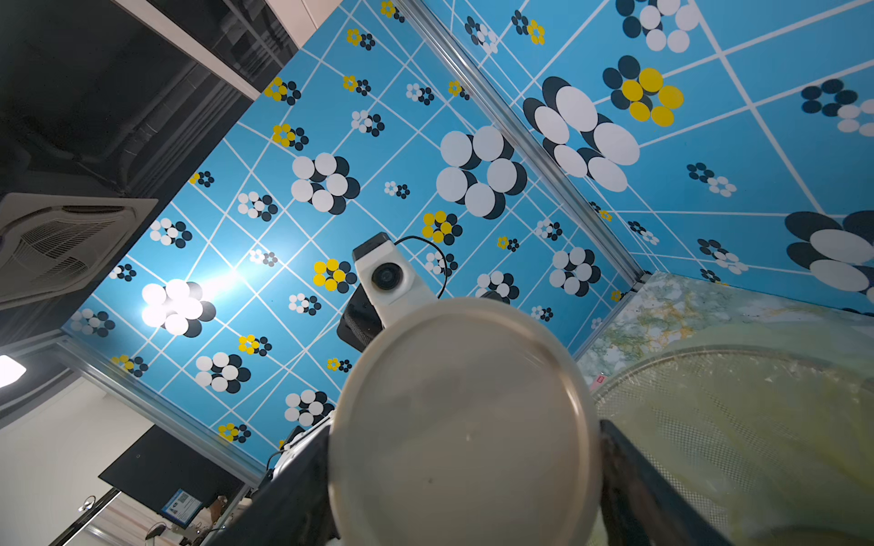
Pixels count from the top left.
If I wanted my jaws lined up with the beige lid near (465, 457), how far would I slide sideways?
Approximately 0.3 cm to the right.
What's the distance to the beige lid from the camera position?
8.3 cm, roughly.
